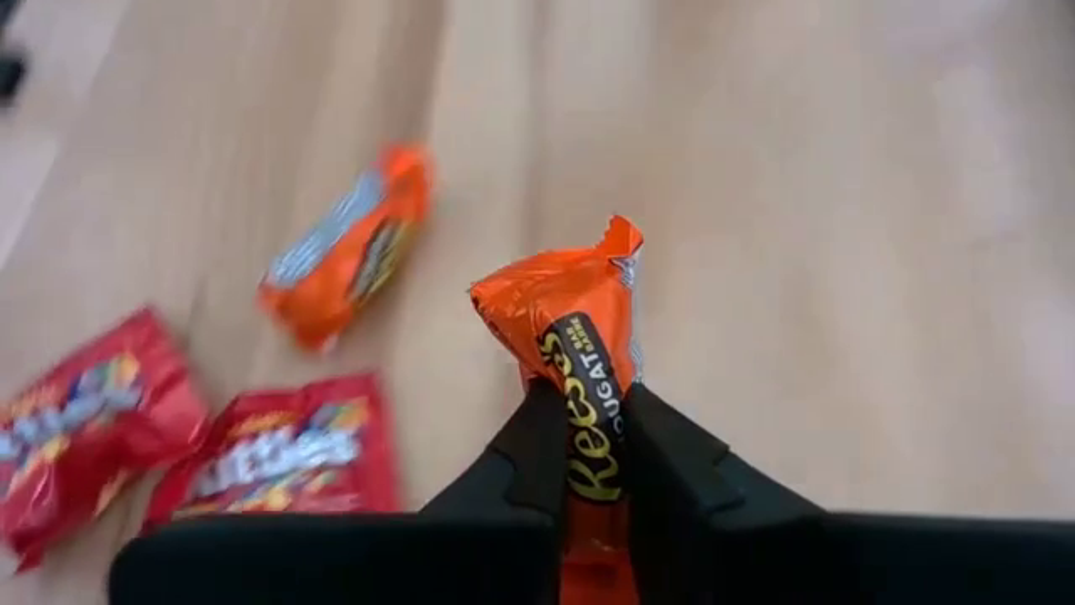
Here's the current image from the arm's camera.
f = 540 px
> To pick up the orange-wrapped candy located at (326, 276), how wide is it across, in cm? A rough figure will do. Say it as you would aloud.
Three centimetres.
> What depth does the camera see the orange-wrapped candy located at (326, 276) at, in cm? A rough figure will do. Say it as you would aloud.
Seventeen centimetres.
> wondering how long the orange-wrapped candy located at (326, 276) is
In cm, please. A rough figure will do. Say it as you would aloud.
Seven centimetres.
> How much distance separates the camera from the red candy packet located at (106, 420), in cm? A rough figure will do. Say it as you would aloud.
Sixteen centimetres.
